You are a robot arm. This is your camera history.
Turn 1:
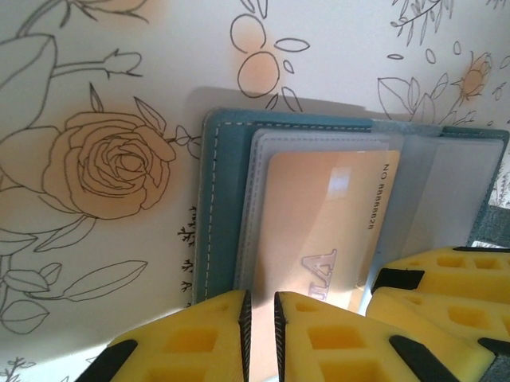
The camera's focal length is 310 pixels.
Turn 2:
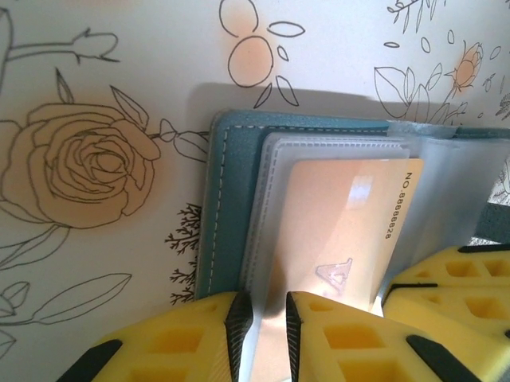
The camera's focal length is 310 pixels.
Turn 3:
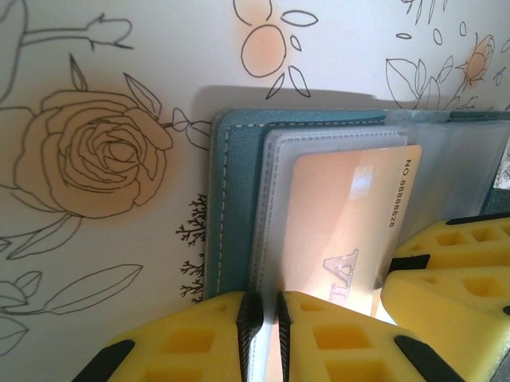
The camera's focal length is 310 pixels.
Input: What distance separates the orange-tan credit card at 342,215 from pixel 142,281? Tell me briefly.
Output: About 5.9 cm, straight-line.
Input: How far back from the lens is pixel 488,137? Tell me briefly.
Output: Estimated at 13.4 cm.
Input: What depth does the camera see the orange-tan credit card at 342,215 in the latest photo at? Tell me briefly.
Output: It's 9.3 cm away.
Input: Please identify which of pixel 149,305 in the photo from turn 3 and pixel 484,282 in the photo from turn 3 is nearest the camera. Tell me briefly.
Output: Pixel 149,305 in the photo from turn 3 is in front.
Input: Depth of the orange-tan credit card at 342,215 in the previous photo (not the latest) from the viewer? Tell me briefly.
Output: Its depth is about 9.7 cm.
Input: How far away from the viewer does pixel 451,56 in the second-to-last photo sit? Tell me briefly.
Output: It's about 11.7 cm away.
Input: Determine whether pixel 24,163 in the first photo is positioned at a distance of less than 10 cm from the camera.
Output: yes
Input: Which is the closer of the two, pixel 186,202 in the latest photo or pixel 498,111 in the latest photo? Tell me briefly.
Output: Going with pixel 186,202 in the latest photo.
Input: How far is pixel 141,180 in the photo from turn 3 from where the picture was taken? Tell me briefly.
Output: Roughly 6.7 cm.
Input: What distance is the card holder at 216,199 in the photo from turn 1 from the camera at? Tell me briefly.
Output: The camera is 8.1 cm from the card holder at 216,199 in the photo from turn 1.
